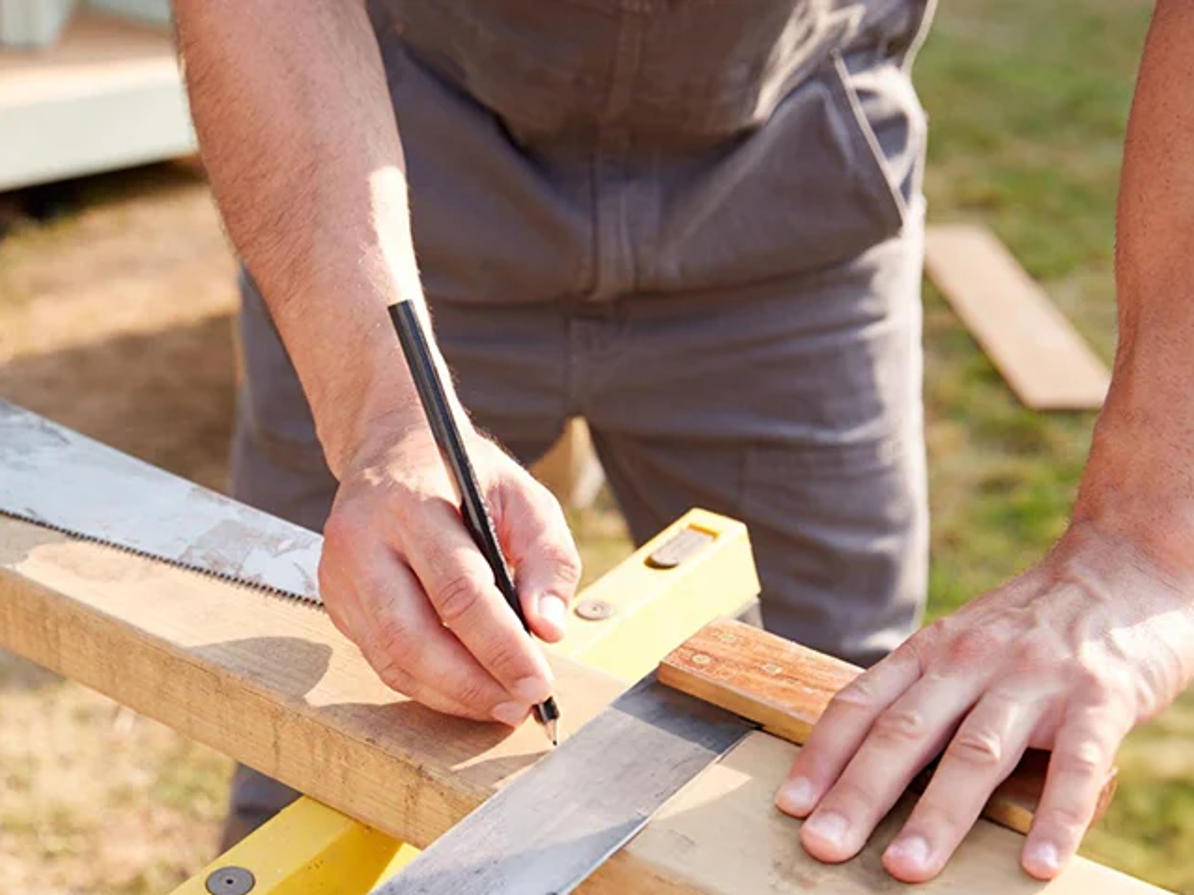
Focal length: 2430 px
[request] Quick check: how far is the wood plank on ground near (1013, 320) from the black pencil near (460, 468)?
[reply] ~194.5 centimeters
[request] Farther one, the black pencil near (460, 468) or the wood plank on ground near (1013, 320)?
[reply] The wood plank on ground
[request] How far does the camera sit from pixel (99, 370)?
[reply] ~254.8 centimeters
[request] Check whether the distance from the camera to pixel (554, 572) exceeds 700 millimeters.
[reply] Yes
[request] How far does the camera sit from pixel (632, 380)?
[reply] ~119.4 centimeters
